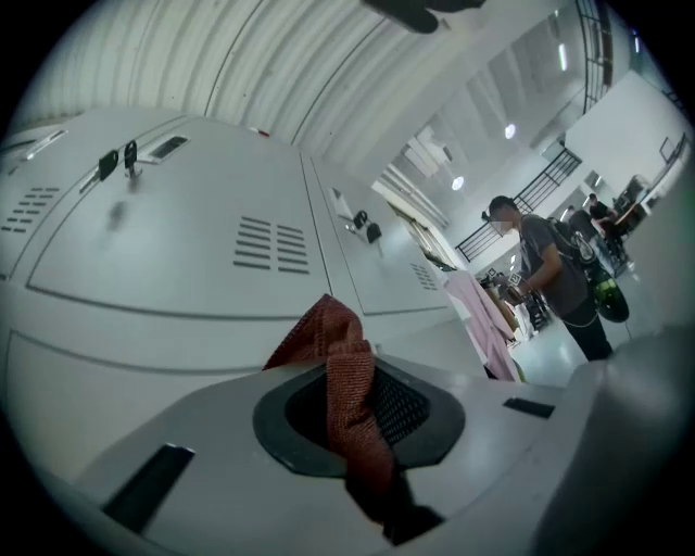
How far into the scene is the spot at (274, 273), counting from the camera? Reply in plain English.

The camera is separated from the spot at (274, 273) by 13 cm.

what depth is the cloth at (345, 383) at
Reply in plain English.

The photo places the cloth at (345, 383) at a depth of 8 cm.

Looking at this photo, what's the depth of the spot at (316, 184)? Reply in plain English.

By my estimate, the spot at (316, 184) is 29 cm from the camera.

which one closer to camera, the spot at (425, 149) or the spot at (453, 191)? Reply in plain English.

Out of the spot at (425, 149) and the spot at (453, 191), closest to the camera is the spot at (425, 149).

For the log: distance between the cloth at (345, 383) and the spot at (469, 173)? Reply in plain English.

The actual distance between the cloth at (345, 383) and the spot at (469, 173) is close to 606 cm.

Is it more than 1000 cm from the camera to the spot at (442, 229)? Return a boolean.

false

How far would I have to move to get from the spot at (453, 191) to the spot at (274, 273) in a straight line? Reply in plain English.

Straight-line distance, the spot at (453, 191) to the spot at (274, 273): 597 cm.

